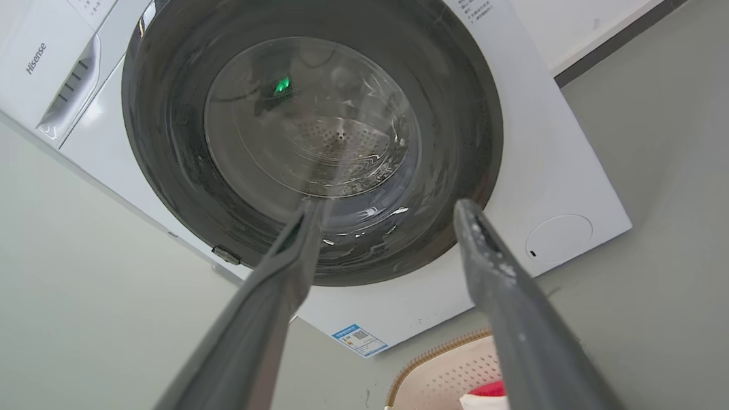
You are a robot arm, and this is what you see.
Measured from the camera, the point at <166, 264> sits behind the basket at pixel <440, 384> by 0.80 m.
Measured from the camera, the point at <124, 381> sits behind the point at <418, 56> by 0.89 m.
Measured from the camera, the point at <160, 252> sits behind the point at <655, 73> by 0.60 m.
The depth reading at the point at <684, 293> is 0.46 m.
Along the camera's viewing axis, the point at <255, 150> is 0.51 m out.
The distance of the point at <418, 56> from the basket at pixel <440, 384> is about 0.50 m.
